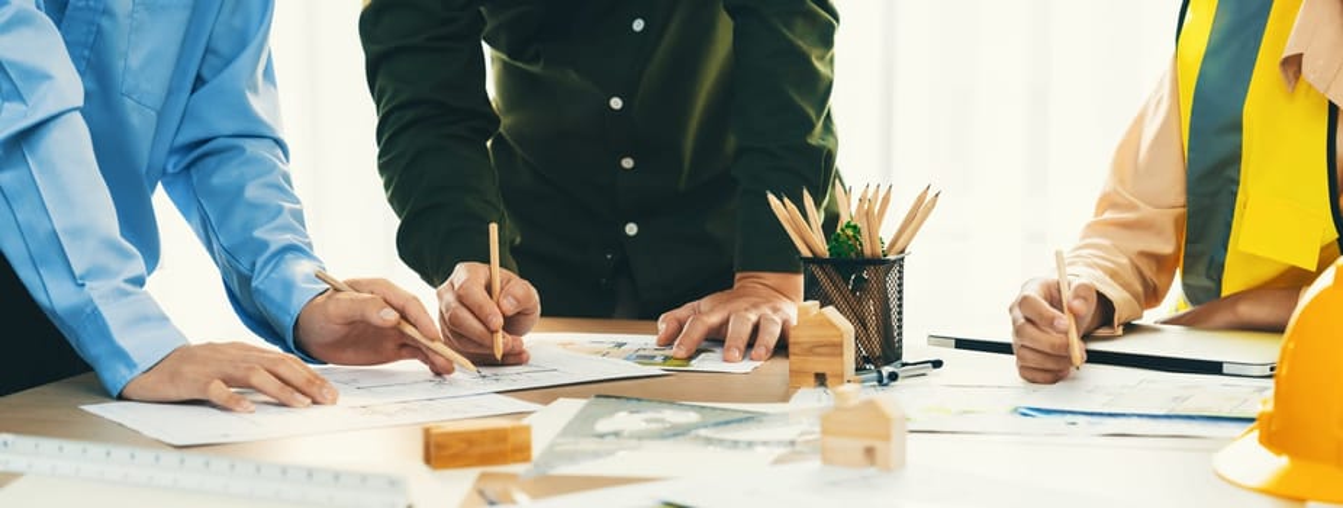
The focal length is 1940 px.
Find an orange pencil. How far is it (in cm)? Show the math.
Pixel: (495, 285)
Endpoints: (493, 222), (499, 360)
Size in pixels = sqrt((499 - 493)^2 + (360 - 222)^2) = 138 px
True size: about 12.9 cm
Distance from the camera = focal length * true size / size in pixels = 1940 * 12.9 / 138 = 181.3 cm
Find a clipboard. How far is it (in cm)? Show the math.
Pixel: (1155, 349)
Endpoints: (928, 340), (1277, 354)
Size in pixels = sqrt((1277 - 928)^2 + (354 - 340)^2) = 349 px
True size: about 33.2 cm
Distance from the camera = focal length * true size / size in pixels = 1940 * 33.2 / 349 = 184.6 cm
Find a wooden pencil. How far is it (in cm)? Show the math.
Pixel: (406, 328)
Endpoints: (316, 272), (479, 372)
Size in pixels = sqrt((479 - 316)^2 + (372 - 272)^2) = 191 px
True size: about 17.3 cm
Distance from the camera = focal length * true size / size in pixels = 1940 * 17.3 / 191 = 175.7 cm
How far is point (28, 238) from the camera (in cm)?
166.0
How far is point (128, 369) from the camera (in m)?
1.656
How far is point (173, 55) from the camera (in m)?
1.835
